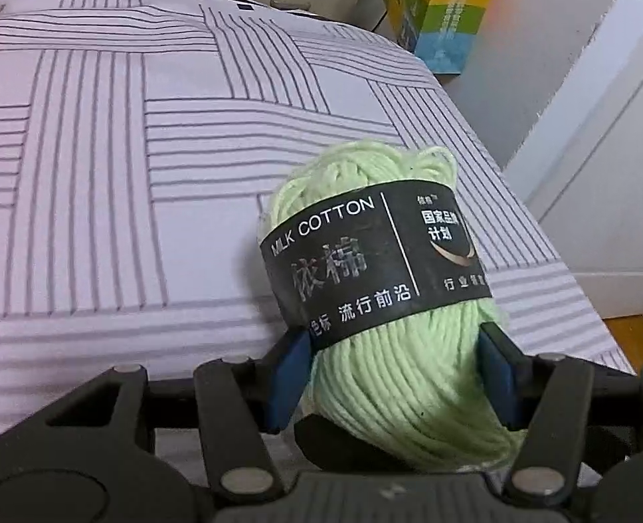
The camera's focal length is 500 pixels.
Which has the larger distance to the camera, the surface at (427, 193) or the striped bed seen at (119, 184)? The striped bed seen at (119, 184)
Depth difference? the surface at (395, 14) vs. the surface at (32, 206). 22in
Quick one: depth of the surface at (491, 301)? 6in
depth of the surface at (287, 270) 6in
camera to the surface at (279, 263) distance pls 6in
From where this photo was taken, how far away is the surface at (533, 298)? 11in
